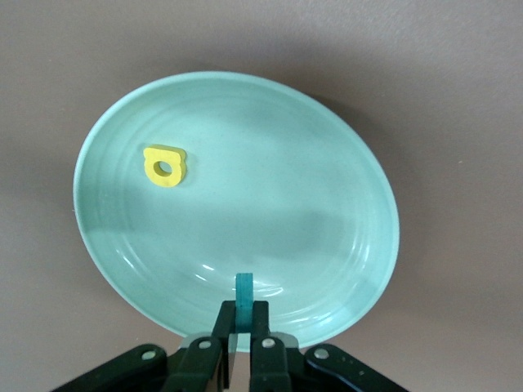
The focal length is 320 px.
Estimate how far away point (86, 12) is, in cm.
16.8
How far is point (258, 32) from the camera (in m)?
0.161
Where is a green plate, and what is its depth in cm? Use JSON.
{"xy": [343, 237], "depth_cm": 19.9}
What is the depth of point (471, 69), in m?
0.154
